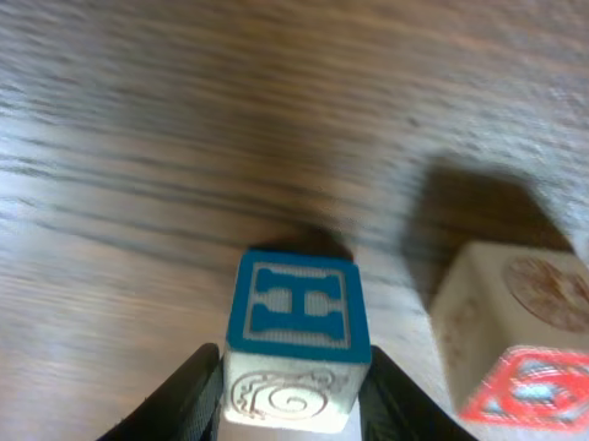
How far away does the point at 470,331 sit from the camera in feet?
0.301

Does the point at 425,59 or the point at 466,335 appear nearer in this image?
the point at 425,59

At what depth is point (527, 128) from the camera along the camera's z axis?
8.0cm

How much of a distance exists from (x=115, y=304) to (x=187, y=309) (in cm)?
2.1

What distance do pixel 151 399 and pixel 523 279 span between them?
8.1 cm

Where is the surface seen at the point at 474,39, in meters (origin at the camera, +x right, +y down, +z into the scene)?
(0.032, -0.032, 0.070)

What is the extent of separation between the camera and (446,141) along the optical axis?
82 mm

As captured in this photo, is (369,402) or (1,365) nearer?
(369,402)

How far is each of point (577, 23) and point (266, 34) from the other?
53mm

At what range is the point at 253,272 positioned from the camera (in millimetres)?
95

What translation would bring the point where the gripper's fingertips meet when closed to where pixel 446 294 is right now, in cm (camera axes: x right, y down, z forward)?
(4.2, -1.5, 1.1)

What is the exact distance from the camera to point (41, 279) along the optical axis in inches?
4.42

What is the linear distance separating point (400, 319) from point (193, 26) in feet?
0.305

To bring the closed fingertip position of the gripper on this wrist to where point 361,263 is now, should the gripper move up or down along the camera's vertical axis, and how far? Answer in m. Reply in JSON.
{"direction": "up", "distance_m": 0.023}

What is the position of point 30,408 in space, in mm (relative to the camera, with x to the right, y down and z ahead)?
(-108, 77, 160)

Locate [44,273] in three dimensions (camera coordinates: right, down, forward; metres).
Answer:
(-0.070, 0.015, 0.111)

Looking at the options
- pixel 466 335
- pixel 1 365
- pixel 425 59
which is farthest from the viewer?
pixel 1 365

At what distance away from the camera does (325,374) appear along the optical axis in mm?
83

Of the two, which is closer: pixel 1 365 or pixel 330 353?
pixel 330 353

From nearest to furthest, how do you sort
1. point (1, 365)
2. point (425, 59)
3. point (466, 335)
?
point (425, 59) → point (466, 335) → point (1, 365)

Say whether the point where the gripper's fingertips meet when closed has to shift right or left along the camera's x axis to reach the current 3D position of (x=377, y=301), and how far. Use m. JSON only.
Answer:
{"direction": "right", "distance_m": 0.025}

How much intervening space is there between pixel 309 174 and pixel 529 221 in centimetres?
5.3

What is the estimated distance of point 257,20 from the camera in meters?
0.069

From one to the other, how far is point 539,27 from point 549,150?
0.026 metres

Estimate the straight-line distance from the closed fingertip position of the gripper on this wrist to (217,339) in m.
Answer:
0.039

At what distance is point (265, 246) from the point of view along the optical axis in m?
0.102

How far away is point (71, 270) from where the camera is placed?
0.109m
